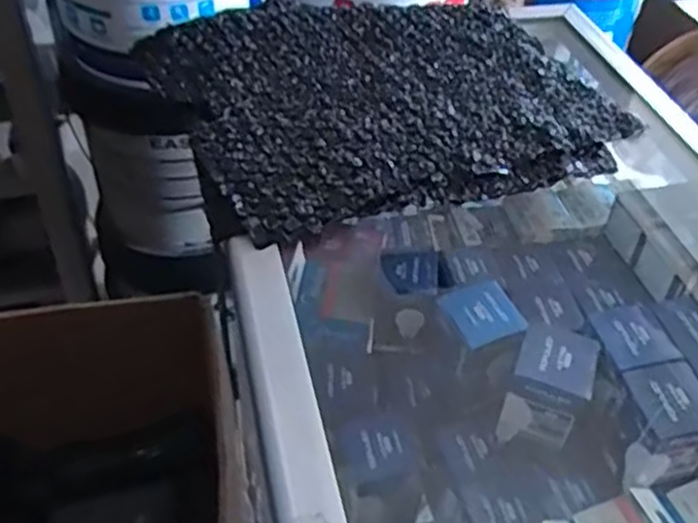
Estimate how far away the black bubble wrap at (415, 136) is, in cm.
62.9
